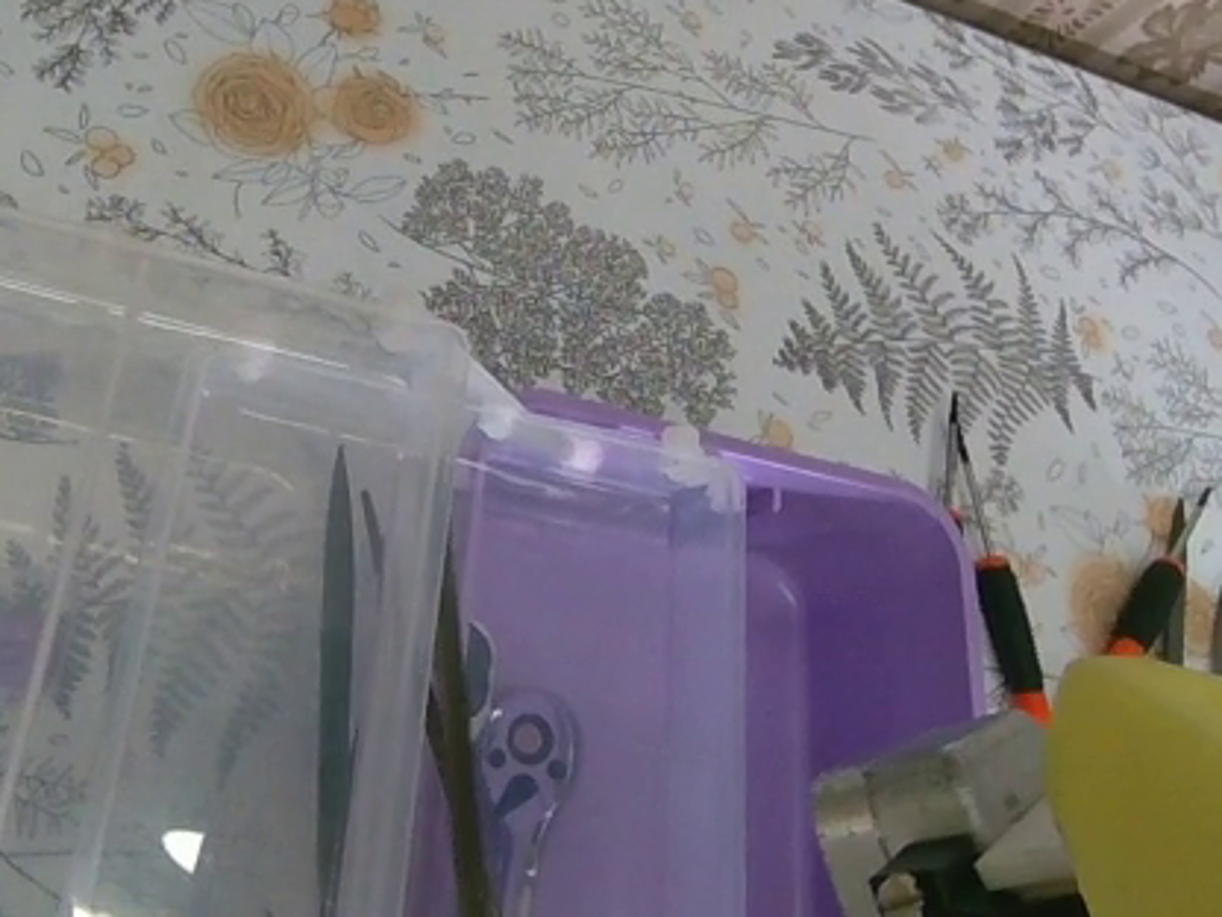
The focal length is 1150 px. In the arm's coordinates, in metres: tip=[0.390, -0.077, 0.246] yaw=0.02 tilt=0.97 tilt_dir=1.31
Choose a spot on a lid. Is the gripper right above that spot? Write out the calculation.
Lid: at (92, 571)
Where the gripper would land: (133, 830)
Offset right in the image ~ -0.018 m
Offset up in the image ~ 0.063 m
Image right, in the arm's axes = (cos(yaw), sin(yaw)) = (cos(0.02), sin(0.02)) = (1.000, 0.020)
Image up, in the arm's axes = (-sin(yaw), cos(yaw)) = (-0.020, 1.000)
Move = offset right * image right + offset up * image up = -0.018 * (1.000, 0.020) + 0.063 * (-0.020, 1.000) = (-0.019, 0.063) m
New position = tip + move = (0.390, -0.077) + (-0.019, 0.063) = (0.371, -0.014) m
Distance to move = sqrt((-0.019)**2 + 0.063**2) = 0.066 m
Lined up (within 0.02 m)? 0.066 >= 0.02, so no
